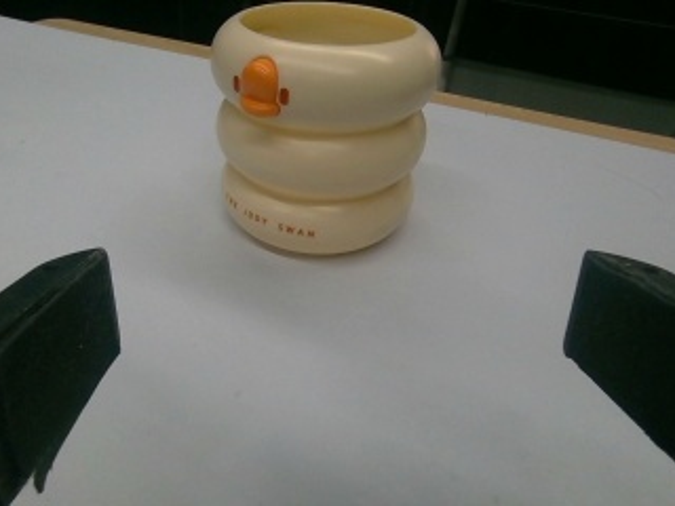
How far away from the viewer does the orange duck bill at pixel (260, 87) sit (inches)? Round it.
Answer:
Depth: 7 inches.
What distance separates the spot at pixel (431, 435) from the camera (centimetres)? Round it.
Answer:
Around 16 centimetres.
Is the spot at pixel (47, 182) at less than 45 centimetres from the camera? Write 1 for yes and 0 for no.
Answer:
1
